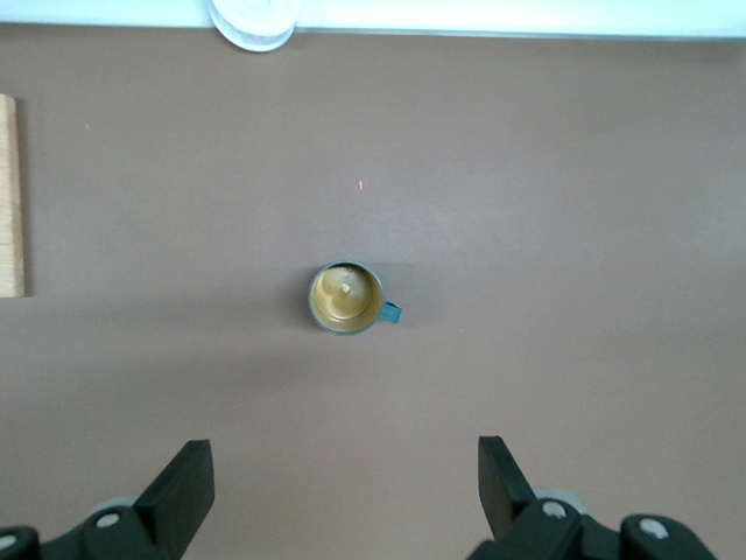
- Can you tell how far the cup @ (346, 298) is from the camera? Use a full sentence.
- The distance between the lens and the cup @ (346, 298) is 578mm.
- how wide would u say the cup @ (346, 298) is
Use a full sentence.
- The width of the cup @ (346, 298) is 92mm.
